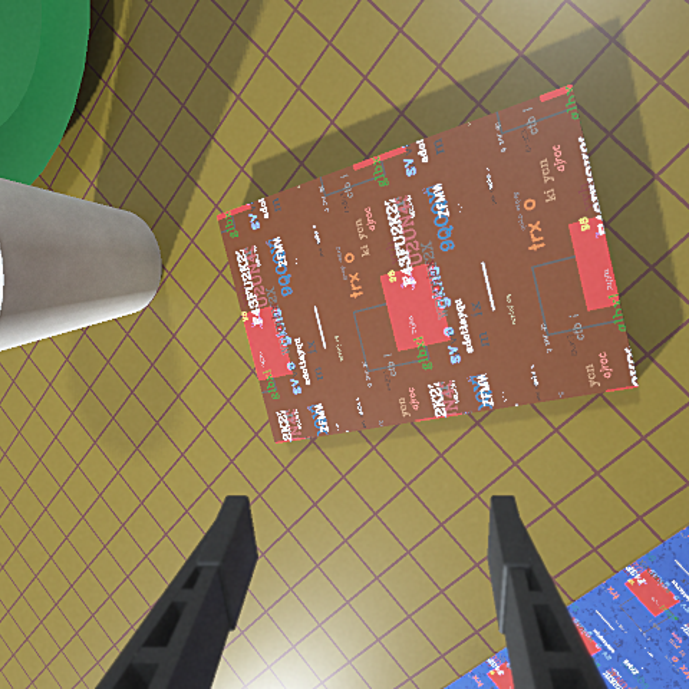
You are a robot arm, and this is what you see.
The gripper should point straight at the cup at (38, 261). How far must it move in each in-plane direction (centimetres)? Count right and down as positive.
Answer: -16.0, -1.7
Tell me the end-effector-frame translation to the book at (434, 279). [centimetres] Count right and down and forward as positive.
Answer: +2.0, -0.8, +15.6
Say how the jaws should travel, in their own frame, to arrive at the surface at (23, 42). [centimetres] Use signs: + is right and down and forward.
Answer: -23.3, -11.4, +29.3
how far is the hand from the surface at (62, 12) at the finger tips
[centimetres]
Answer: 35.9
From the tips of the fingers, how far forward along the approach axis is the cup at (38, 261) (centimetres)?
Answer: 14.6
